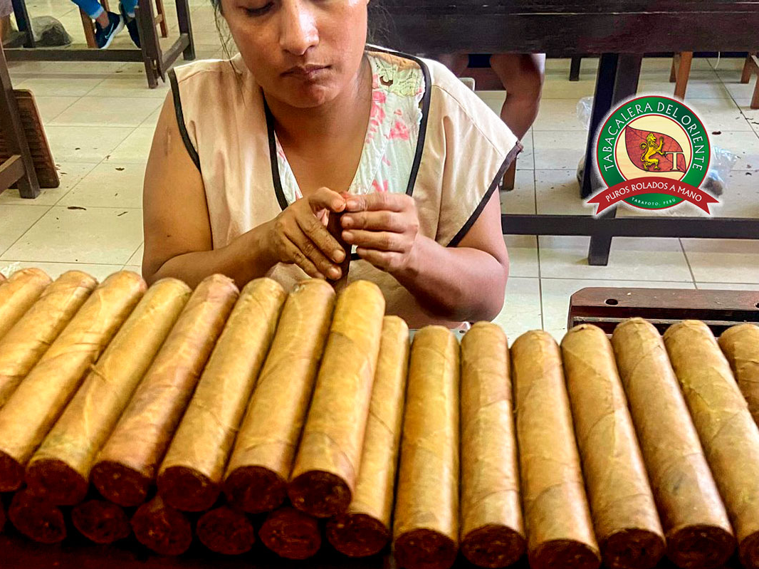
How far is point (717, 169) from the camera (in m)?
3.275
